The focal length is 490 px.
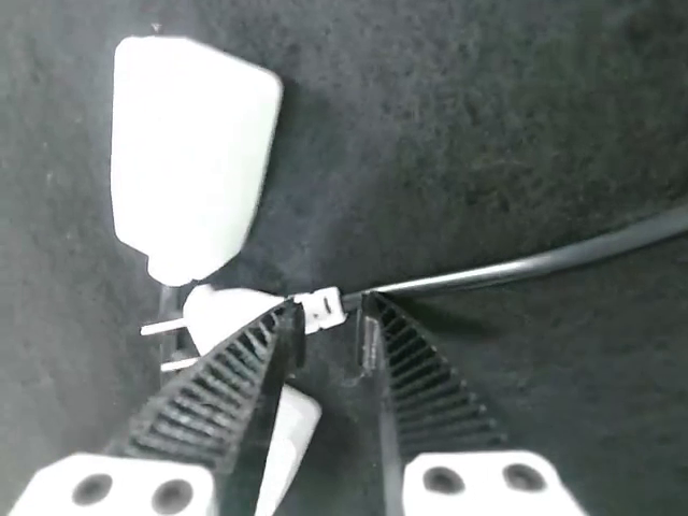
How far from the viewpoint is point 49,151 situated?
0.441ft

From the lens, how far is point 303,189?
0.366ft

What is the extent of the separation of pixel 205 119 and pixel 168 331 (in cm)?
7.0

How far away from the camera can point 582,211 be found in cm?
9.2

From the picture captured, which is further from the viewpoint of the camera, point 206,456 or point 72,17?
point 72,17

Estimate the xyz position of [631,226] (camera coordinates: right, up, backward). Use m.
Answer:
(0.054, 0.004, -0.090)

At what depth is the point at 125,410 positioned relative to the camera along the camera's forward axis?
0.165 metres

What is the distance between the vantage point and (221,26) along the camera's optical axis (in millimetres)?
104

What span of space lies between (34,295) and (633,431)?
0.172 m

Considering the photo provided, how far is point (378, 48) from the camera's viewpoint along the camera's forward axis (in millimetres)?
94

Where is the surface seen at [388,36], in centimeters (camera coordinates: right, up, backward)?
(1.0, 4.1, -9.3)

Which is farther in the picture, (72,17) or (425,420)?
(72,17)

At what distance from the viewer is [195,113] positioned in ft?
0.328

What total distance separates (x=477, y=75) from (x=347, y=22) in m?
0.027

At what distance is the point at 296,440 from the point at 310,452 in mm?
12

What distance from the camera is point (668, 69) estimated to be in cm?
7.9

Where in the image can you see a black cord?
(516,268)

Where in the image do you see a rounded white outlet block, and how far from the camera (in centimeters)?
(189,162), 10.5 centimeters
